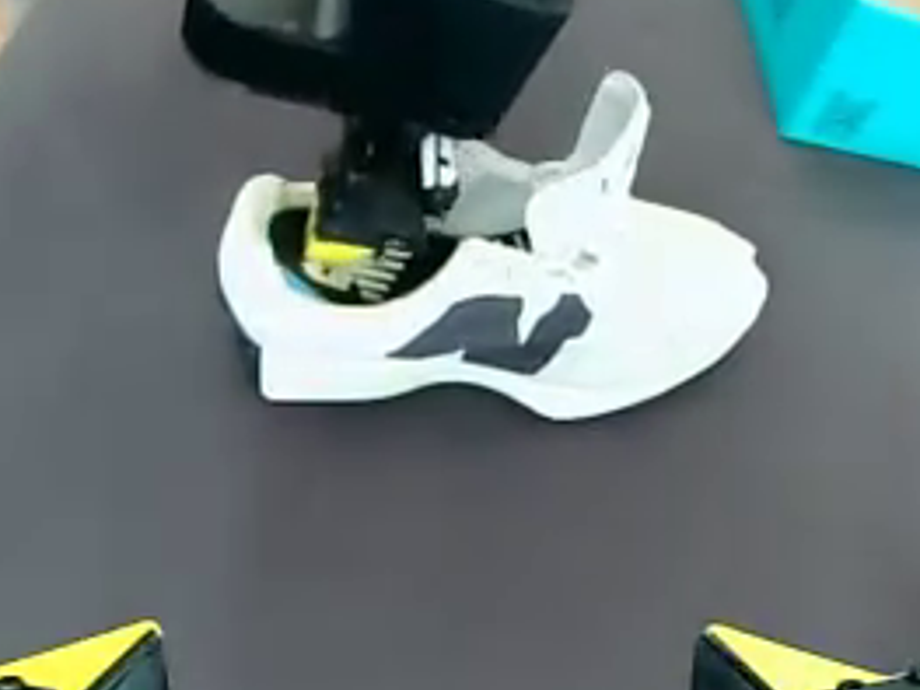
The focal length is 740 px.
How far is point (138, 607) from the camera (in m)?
0.347
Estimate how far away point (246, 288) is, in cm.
32.6
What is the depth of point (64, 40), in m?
0.521
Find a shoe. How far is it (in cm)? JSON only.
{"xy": [582, 299], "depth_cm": 34.4}
